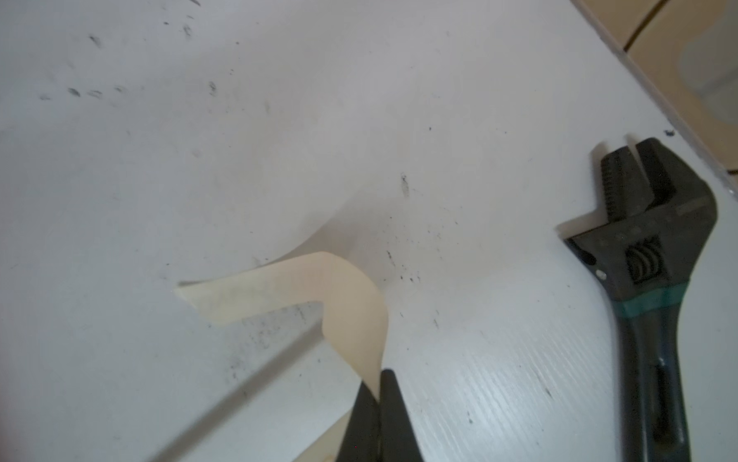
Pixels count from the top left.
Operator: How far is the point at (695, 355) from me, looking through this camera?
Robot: ~0.15 m
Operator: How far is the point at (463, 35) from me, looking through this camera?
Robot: ~0.19 m
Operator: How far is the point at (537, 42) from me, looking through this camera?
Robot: ~0.18 m
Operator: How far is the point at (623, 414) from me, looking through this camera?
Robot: ~0.15 m
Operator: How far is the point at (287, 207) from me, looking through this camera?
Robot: ~0.17 m
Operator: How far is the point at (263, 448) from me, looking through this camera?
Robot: ~0.15 m
